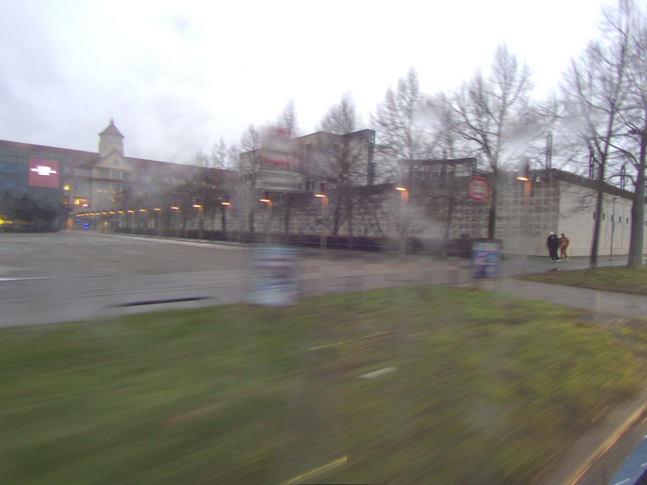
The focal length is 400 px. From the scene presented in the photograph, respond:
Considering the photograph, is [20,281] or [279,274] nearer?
[20,281]

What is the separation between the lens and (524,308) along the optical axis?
24.8ft

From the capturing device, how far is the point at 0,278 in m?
9.54

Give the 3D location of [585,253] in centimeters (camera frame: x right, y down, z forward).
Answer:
(2099, 82, 3153)

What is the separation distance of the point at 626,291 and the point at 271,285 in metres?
9.56

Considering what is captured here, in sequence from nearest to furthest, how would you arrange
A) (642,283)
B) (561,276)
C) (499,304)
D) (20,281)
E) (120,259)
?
(499,304), (20,281), (642,283), (561,276), (120,259)

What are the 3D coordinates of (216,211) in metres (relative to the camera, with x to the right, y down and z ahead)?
(-12.48, -3.51, 47.03)

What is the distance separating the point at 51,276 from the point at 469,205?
31.2m

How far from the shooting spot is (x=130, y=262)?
14.6 m

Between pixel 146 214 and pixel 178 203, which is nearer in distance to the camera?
pixel 178 203

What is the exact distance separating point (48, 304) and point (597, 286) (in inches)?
529

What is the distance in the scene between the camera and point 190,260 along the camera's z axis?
1580cm

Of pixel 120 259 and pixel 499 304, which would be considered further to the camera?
pixel 120 259

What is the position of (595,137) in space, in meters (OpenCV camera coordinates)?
(10.08, -3.75, 14.54)

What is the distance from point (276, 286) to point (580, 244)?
30.0 m

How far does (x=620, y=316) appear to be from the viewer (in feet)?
24.1

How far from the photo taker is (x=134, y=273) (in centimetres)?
1124

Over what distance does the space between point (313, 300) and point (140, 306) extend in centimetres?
305

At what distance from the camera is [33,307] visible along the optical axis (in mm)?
6847

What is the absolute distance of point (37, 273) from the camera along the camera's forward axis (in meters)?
10.5

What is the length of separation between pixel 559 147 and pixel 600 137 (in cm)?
152

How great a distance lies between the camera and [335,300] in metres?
7.60

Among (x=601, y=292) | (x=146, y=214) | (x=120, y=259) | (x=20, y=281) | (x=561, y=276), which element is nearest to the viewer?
(x=20, y=281)
